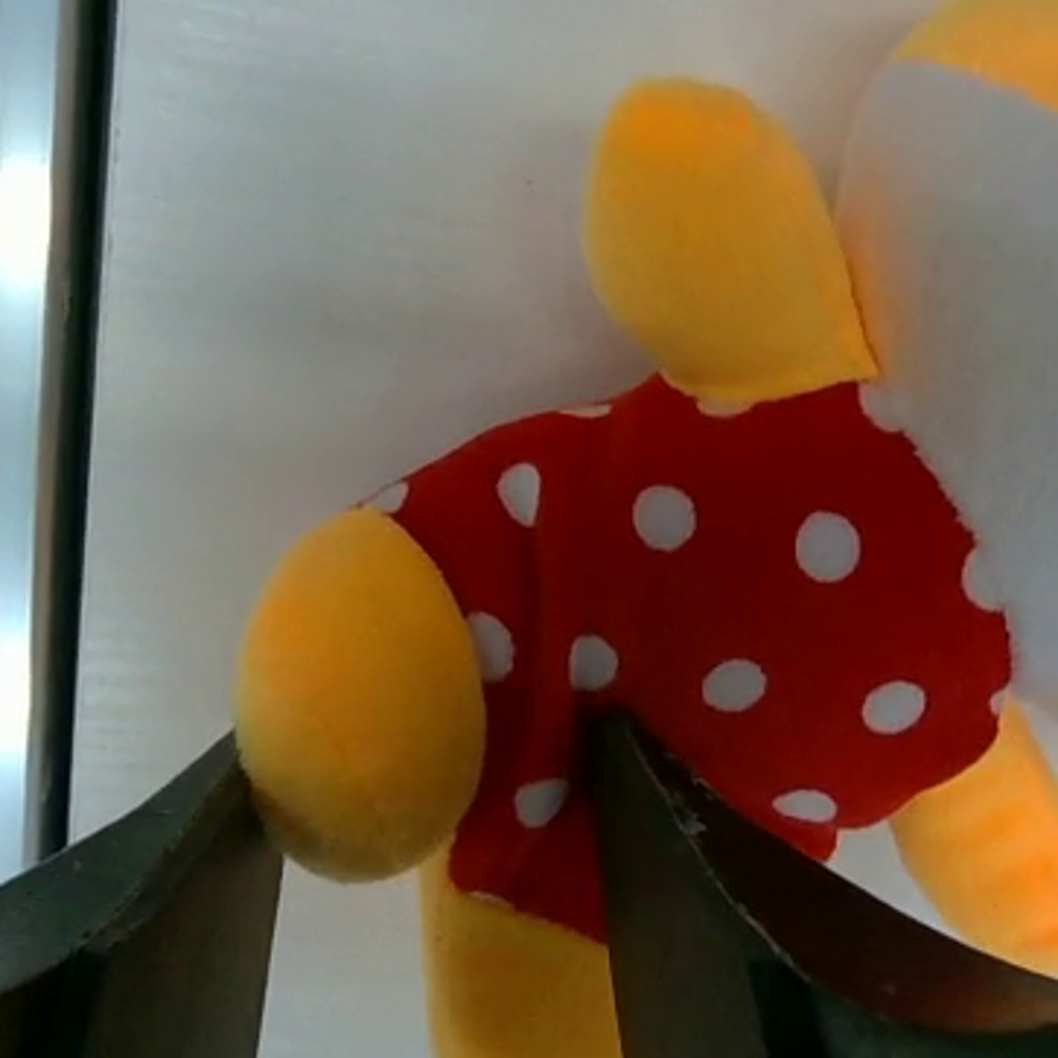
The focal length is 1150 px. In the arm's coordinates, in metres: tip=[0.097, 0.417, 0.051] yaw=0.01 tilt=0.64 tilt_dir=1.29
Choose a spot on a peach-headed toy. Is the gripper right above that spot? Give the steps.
Peach-headed toy: at (1030, 429)
Spot straight below the gripper: (440, 741)
Gap right in the picture ~ 0.058 m
Gap up in the picture ~ 0.043 m
Picture right, in the arm's axes = (cos(yaw), sin(yaw)) = (cos(0.01), sin(0.01)) = (1.000, 0.010)
Picture up, in the arm's axes = (-sin(yaw), cos(yaw)) = (-0.010, 1.000)
Move = gap right * picture right + gap up * picture up = 0.058 * (1.000, 0.010) + 0.043 * (-0.010, 1.000) = (0.058, 0.044) m
New position = tip + move = (0.097, 0.417) + (0.058, 0.044) = (0.155, 0.461) m
Distance to move = sqrt(0.058**2 + 0.044**2) = 0.073 m
Lined up (within 0.02 m)? 0.073 >= 0.02, so no
